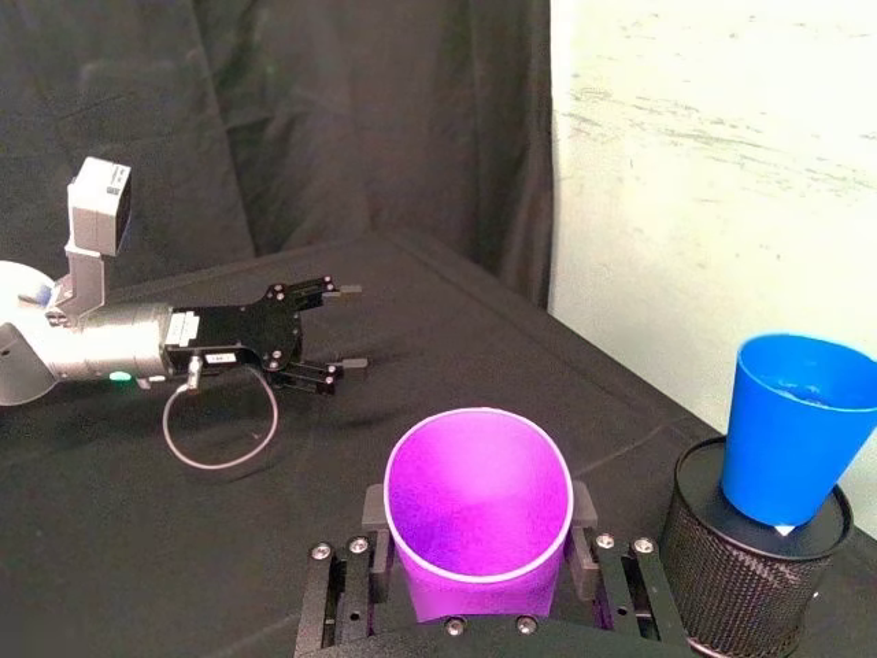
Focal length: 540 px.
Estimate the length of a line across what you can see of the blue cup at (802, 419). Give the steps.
Actual size ≈ 9.7 cm
Endpoints: (789, 531), (812, 338)
Size in pixels = √((812 - 789)² + (531 - 338)²) = 194 px
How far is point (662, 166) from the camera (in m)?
0.77
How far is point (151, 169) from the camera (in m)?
0.71
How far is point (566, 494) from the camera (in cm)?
14.7
